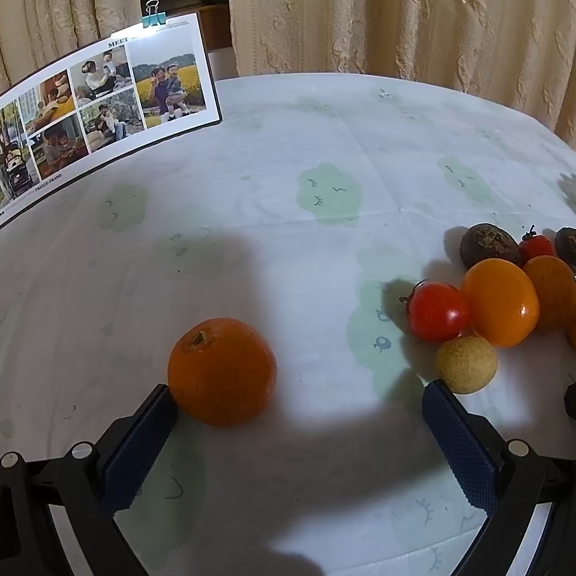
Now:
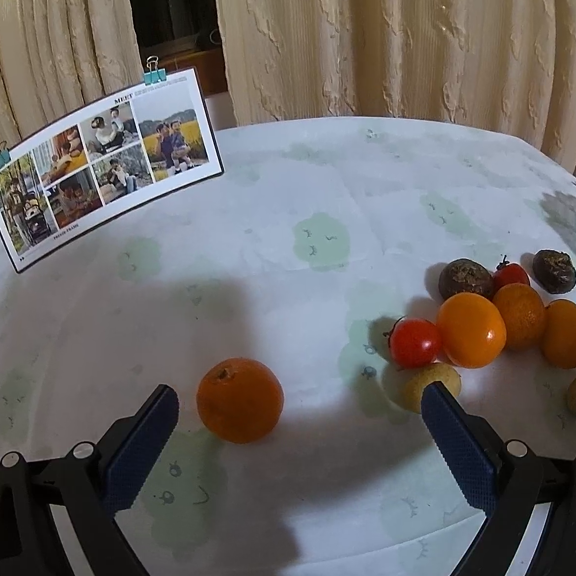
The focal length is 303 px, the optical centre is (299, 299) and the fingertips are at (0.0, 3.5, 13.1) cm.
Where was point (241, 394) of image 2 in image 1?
[221, 365]
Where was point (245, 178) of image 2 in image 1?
[246, 126]
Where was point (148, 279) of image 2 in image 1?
[129, 227]
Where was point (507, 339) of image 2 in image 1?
[539, 317]
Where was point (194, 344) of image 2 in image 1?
[174, 300]
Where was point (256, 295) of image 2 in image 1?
[252, 247]
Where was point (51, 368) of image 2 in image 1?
[19, 327]
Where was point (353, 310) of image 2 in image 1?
[365, 271]
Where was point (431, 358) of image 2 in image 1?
[457, 332]
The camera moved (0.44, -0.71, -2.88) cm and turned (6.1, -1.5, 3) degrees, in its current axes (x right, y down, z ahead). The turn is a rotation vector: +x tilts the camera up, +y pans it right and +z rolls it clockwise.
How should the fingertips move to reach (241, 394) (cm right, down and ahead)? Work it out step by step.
In image 1: (221, 365)
Lens distortion: too large to triangulate
Depth by eye: about 11.7 cm
Right of the camera = (x - centre x) * depth / focal length = (241 - 299) * 11.7 / 303 = -2.2 cm
Down from the camera = (y - centre y) * depth / focal length = (394 - 299) * 11.7 / 303 = 3.7 cm
From the fingertips = (right, down, depth) - fingertips = (-2.2, 3.7, 11.7) - (0.0, 3.5, 13.1) = (-2.2, 0.2, -1.4) cm
Would the fingertips close on that exact spot? maybe
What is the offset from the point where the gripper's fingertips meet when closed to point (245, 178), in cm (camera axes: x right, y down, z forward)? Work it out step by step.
In image 1: (246, 126)
Lens distortion: too large to triangulate
Depth by eye: about 31.8 cm
Right of the camera: about -6.0 cm
Down from the camera: about -13.7 cm
From the fingertips = (right, down, depth) - fingertips = (-6.0, -13.7, 31.8) - (0.0, 3.5, 13.1) = (-6.0, -17.2, 18.7) cm
Would the fingertips close on that exact spot? no
